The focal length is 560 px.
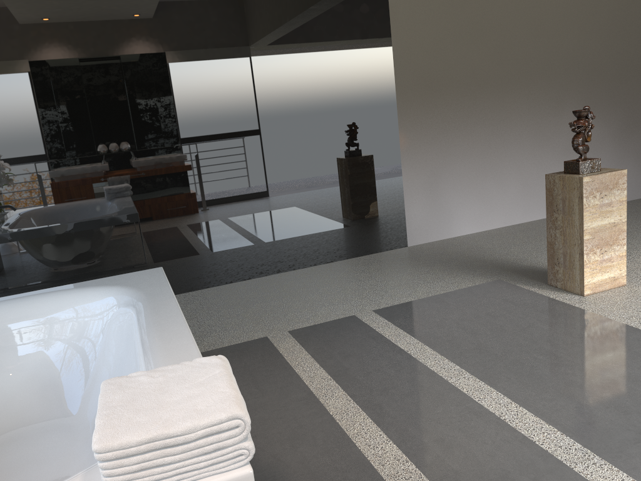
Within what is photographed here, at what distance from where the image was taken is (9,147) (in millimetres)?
3612

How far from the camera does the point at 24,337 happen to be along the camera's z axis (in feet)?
8.36

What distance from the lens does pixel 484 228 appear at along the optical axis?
16.6 feet

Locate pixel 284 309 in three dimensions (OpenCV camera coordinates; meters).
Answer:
(-0.23, 0.48, 3.57)

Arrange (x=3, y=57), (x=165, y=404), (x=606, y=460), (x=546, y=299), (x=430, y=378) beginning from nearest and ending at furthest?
(x=165, y=404) → (x=606, y=460) → (x=430, y=378) → (x=546, y=299) → (x=3, y=57)

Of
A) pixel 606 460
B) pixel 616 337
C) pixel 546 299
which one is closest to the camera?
pixel 606 460

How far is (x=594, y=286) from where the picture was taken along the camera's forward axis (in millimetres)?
3231

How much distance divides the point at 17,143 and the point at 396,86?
2.82 meters

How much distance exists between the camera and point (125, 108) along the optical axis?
3824 mm

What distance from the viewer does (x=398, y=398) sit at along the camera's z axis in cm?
232

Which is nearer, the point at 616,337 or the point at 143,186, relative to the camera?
the point at 616,337

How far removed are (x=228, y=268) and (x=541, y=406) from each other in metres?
2.66

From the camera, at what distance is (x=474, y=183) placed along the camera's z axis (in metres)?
4.95

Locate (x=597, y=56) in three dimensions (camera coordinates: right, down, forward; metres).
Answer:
(2.60, -1.67, 5.21)

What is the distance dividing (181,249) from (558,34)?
3825 mm

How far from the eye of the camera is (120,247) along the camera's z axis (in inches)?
156

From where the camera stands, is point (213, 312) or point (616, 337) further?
point (213, 312)

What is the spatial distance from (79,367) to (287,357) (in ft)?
3.22

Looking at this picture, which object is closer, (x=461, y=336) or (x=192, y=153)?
(x=461, y=336)

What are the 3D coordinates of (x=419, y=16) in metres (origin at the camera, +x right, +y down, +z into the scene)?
(0.80, -1.77, 4.50)

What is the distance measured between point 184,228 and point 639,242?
340 centimetres

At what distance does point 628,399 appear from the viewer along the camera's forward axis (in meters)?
2.13

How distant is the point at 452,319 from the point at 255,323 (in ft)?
3.82
